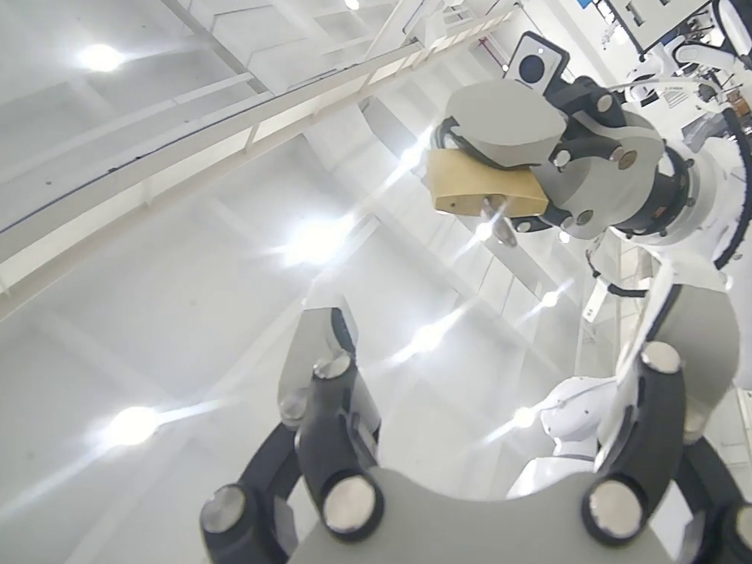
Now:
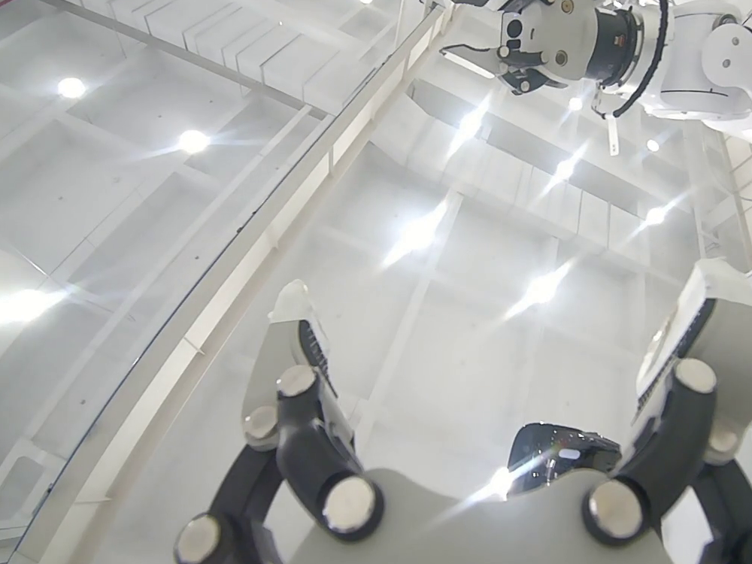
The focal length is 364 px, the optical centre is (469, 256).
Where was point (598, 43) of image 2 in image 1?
moved
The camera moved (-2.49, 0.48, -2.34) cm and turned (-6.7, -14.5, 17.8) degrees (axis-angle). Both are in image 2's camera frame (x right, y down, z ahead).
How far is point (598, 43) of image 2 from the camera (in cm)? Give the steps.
In image 1: it moved, so can't triangulate
Estimated depth ≈ 30.0 cm
